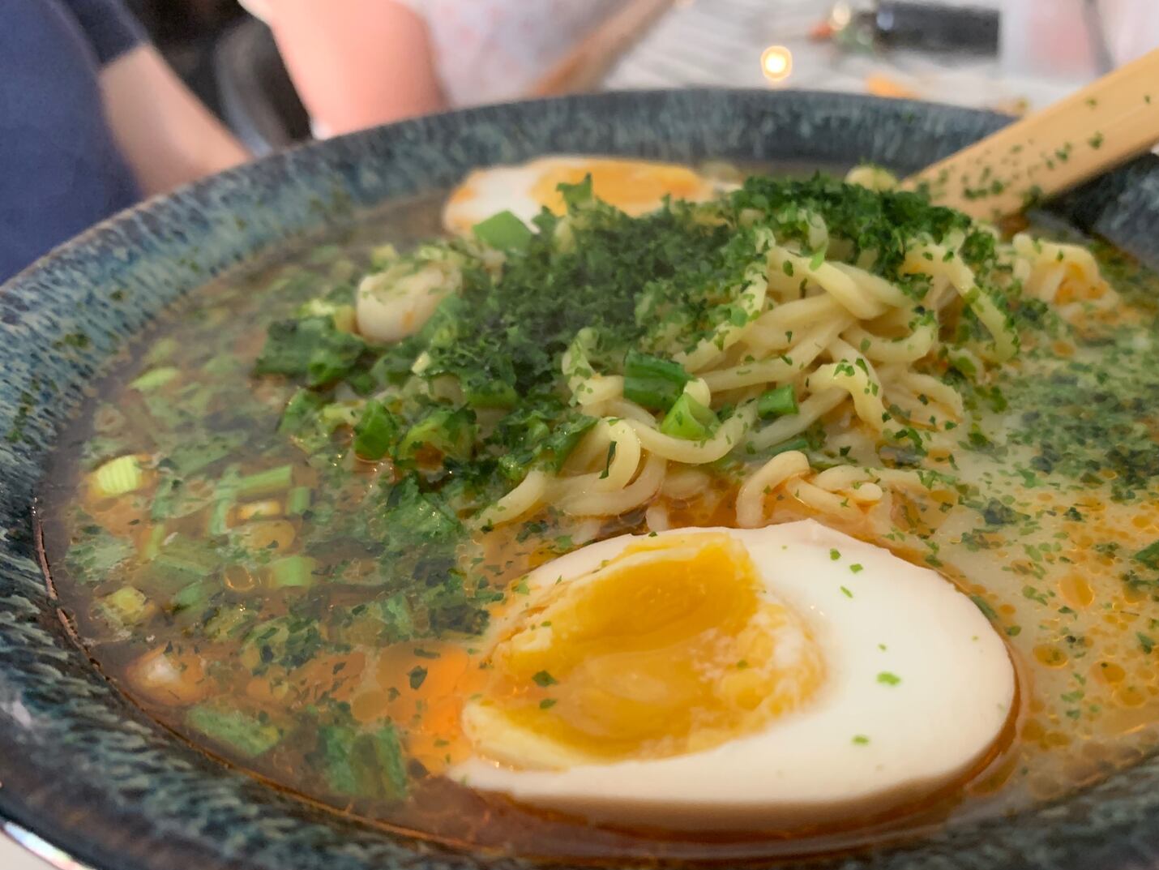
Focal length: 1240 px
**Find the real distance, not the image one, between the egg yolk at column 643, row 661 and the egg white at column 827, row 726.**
1.9 cm

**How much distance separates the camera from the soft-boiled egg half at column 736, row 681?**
11.8 cm

